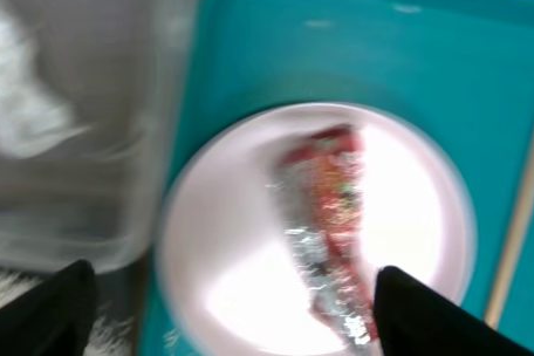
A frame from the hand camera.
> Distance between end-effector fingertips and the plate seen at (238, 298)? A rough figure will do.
167 mm.
